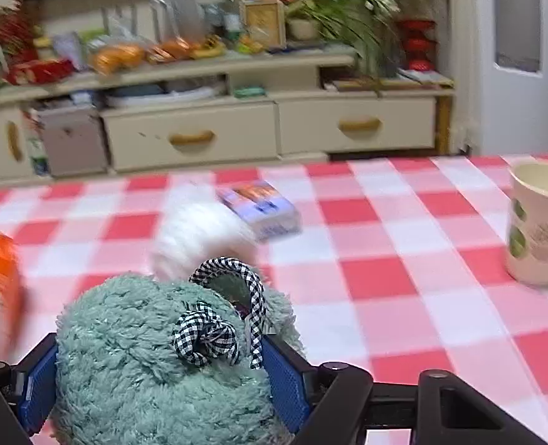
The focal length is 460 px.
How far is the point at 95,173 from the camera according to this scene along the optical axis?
1403mm

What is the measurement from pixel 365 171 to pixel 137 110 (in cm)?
97.7

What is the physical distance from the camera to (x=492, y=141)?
4.546 feet

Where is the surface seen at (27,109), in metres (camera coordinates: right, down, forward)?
(-0.750, -0.365, 1.316)

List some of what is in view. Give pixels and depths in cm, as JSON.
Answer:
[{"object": "desk", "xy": [471, 286], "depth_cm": 33.8}]

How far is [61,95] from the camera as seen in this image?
1334mm

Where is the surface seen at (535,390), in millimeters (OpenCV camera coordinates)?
(166, 96, 244)

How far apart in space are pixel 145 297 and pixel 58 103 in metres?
1.402

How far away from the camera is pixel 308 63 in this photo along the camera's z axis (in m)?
1.343

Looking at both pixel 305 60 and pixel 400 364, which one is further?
pixel 305 60

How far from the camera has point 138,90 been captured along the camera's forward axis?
1.371m

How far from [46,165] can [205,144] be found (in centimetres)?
52.7

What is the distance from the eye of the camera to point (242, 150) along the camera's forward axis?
1410mm

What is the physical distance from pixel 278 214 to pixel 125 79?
106.2 centimetres

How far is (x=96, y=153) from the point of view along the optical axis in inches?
53.77

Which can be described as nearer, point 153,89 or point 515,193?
point 515,193

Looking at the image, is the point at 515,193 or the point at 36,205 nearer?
the point at 515,193

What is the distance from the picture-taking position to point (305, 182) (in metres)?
0.510
